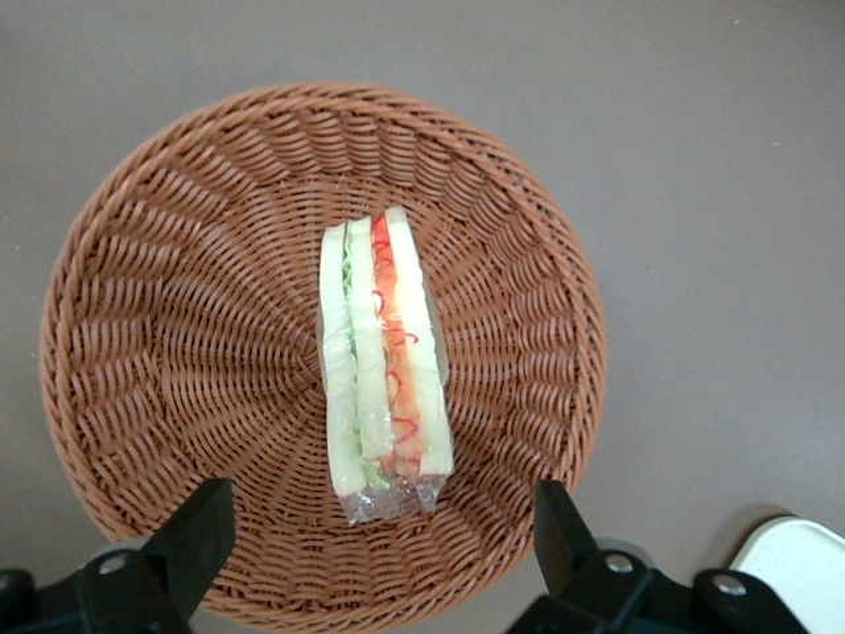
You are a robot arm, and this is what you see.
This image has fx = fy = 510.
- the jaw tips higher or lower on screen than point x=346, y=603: higher
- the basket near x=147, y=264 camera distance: 28.4 cm
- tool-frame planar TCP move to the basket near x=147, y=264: left by 14.2 cm, up by 6.4 cm
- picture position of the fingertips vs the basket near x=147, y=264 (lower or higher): lower
